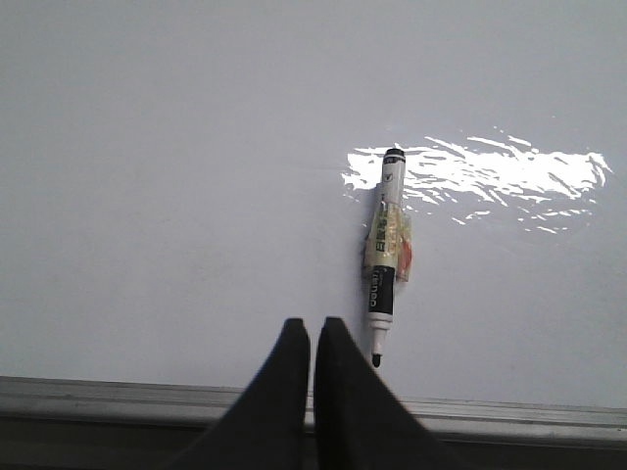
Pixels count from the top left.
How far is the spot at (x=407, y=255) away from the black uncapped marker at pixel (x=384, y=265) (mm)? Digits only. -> 22
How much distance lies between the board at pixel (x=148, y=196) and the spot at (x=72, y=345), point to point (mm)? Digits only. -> 102
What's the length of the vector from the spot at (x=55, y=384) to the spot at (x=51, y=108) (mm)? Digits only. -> 192
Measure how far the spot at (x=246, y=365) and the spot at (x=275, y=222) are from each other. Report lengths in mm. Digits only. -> 92
